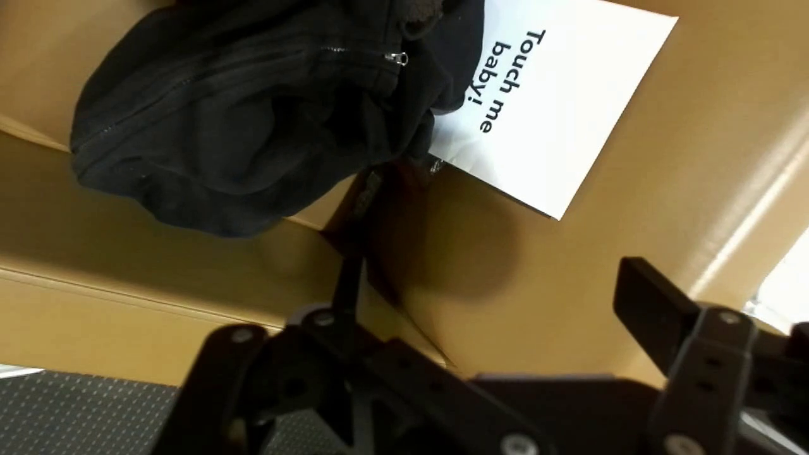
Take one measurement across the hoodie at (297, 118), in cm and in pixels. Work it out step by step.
Physical size: about 38.8 cm
Edges: (72, 118), (457, 118)
Size in the image = 457 - 72 = 385 px
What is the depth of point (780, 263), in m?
0.542
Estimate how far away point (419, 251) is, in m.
0.630
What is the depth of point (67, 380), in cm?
113.0
